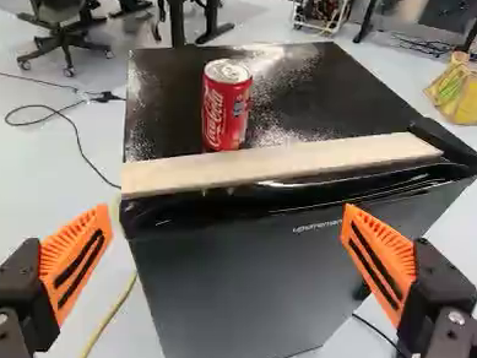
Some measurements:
farthest of the small black fridge and the pale strip = small black fridge
the can camera distance (cm) = 36.0
est. length of the can (cm) = 11.8
the can width (cm) = 6.0
3D dist the pale strip to the small black fridge (cm) = 25.8
